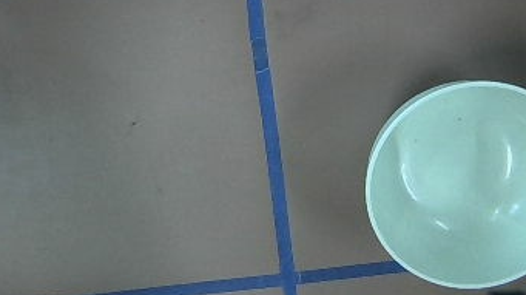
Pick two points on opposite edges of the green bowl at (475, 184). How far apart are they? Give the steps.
Physical span: about 13.1 cm
Edges: (475, 82), (475, 288)
Span in the image = 288 - 82 = 206 px
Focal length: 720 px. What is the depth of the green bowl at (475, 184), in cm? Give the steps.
Depth = focal length * physical span / span in the image = 720 * 13.1 / 206 = 45.8 cm
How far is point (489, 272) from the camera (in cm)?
46.1
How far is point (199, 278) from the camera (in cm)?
52.1
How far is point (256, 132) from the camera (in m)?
0.497
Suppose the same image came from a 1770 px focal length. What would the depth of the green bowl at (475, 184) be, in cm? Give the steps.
Depth = focal length * physical span / span in the image = 1770 * 13.1 / 206 = 112.6 cm
